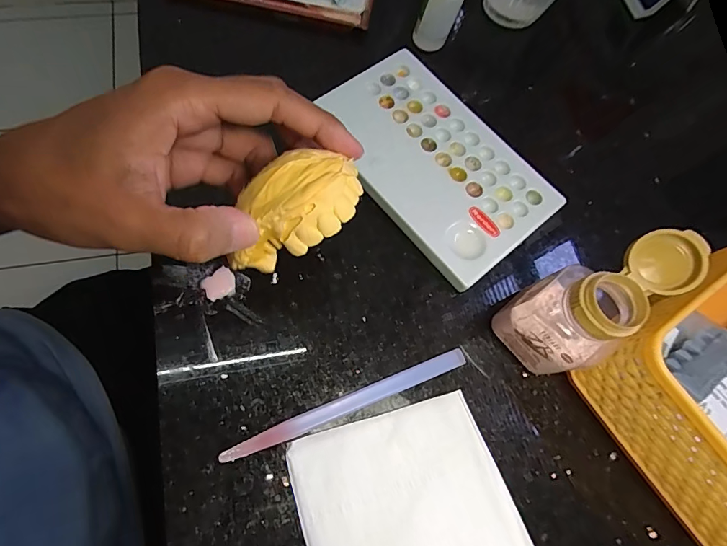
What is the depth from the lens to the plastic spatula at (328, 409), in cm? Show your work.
Edge pixels: (218, 461), (464, 356)
Real span across the line of sight ≈ 14.2 cm
Span in pixels = √((464 - 218)² + (461 - 356)²) = 267 px
Focal length ≈ 410 px
Depth = focal length · real span / span in pixels = 410 · 14.2 / 267 = 21.8 cm
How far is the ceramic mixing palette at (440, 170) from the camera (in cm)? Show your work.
Edge pixels: (357, 76), (515, 249)
Real span across the line of sight ≈ 15.2 cm
Span in pixels = √((515 - 357)² + (249 - 76)²) = 234 px
Depth = focal length · real span / span in pixels = 410 · 15.2 / 234 = 26.6 cm
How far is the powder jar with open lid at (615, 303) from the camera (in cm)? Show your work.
Edge pixels: (514, 357), (703, 236)
Real span across the line of sight ≈ 11.3 cm
Span in pixels = √((703 - 514)² + (357 - 236)²) = 224 px
Depth = focal length · real span / span in pixels = 410 · 11.3 / 224 = 20.7 cm
